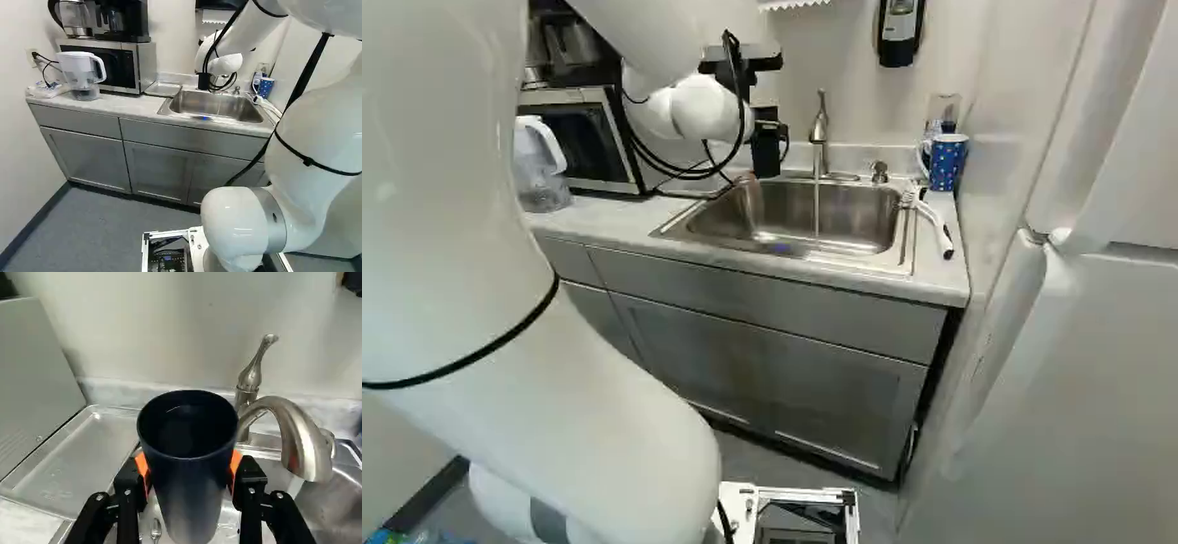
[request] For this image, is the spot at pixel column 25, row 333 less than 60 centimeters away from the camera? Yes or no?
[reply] yes
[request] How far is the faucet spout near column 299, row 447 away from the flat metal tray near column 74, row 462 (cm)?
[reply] approx. 46.8 centimeters
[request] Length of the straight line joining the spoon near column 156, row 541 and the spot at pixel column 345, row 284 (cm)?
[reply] approx. 71.3 centimeters
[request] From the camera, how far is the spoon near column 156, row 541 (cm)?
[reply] approx. 42.5 centimeters
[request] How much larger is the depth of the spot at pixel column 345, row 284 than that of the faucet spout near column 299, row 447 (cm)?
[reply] approx. 12.5 centimeters
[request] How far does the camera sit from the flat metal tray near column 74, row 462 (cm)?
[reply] approx. 41.1 centimeters
